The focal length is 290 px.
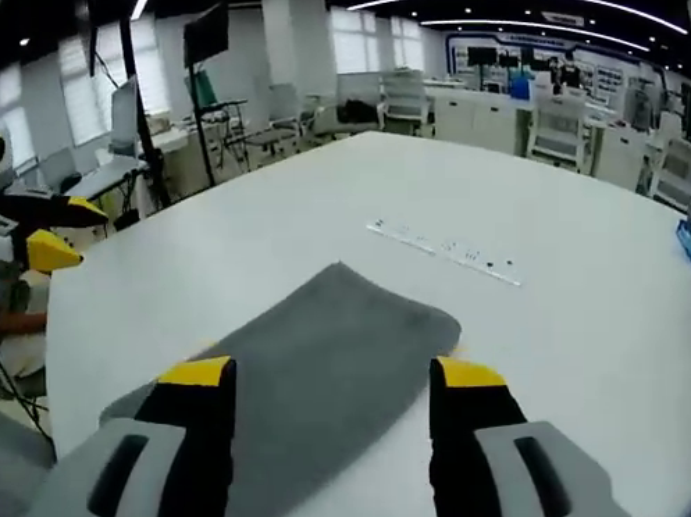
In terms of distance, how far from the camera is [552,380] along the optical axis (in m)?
0.228

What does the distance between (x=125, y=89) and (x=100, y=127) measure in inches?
156.94

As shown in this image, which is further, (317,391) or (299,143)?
(299,143)

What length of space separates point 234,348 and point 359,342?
13.8 cm

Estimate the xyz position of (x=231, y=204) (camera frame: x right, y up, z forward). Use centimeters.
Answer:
(-25.8, 12.0, 62.8)

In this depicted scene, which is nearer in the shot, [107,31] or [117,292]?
[117,292]

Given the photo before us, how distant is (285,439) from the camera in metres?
0.218

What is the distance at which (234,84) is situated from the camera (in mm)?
3860

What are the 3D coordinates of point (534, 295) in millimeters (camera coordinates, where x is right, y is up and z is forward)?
(247, -53, 327)

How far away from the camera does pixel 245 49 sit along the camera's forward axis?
146.45 inches

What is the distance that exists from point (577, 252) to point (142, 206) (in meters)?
2.640

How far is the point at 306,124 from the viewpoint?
342.3cm

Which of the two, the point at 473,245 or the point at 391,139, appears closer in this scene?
the point at 473,245

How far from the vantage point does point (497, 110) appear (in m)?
2.035

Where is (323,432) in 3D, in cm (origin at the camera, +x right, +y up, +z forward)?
(-1.6, -15.1, 22.3)

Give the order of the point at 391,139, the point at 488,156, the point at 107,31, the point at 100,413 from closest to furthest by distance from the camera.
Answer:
the point at 100,413
the point at 488,156
the point at 391,139
the point at 107,31

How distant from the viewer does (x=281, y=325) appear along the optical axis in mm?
330

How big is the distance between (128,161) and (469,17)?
729.0 centimetres

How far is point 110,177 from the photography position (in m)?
0.593

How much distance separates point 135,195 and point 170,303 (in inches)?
84.01

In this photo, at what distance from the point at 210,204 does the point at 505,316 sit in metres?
0.642

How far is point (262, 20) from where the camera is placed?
365.1 cm

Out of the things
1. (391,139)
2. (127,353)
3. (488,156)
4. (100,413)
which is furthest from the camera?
(391,139)
